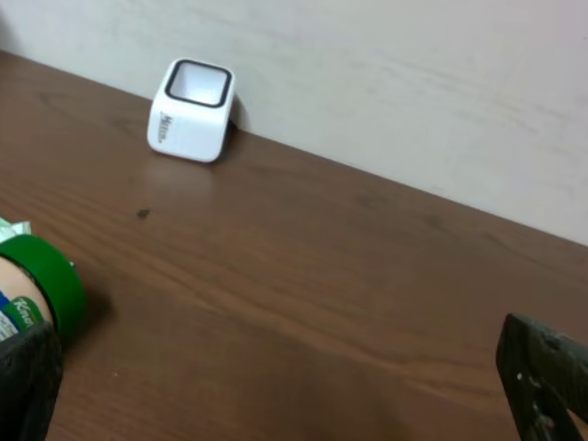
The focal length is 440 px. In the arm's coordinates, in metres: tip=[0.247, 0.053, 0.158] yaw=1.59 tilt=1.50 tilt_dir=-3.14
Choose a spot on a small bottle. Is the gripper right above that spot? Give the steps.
Small bottle: at (12, 289)
Where the gripper would land: below the image
Error right in the image ≈ -0.116 m
Error up in the image ≈ 0.105 m
Image right, in the arm's axes = (cos(yaw), sin(yaw)) = (cos(1.59), sin(1.59)) = (-0.019, 1.000)
Image up, in the arm's axes = (-sin(yaw), cos(yaw)) = (-1.000, -0.019)
Move = error right × image right + error up × image up = -0.116 × (-0.019, 1.000) + 0.105 × (-1.000, -0.019) = (-0.103, -0.118) m
Goal = tip + move = (0.247, 0.053) + (-0.103, -0.118) = (0.144, -0.065) m
Distance to move = √((-0.103)² + (-0.118)²) = 0.157 m
Lined up (within 0.02 m)? 0.157 ≥ 0.02, so no
